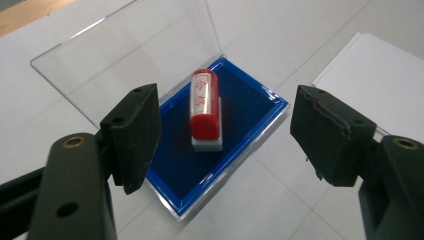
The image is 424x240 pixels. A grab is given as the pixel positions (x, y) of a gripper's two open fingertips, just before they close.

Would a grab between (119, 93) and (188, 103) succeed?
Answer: No

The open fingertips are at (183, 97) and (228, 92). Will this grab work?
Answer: Yes

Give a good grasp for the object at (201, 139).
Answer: [[180, 116], [232, 115]]

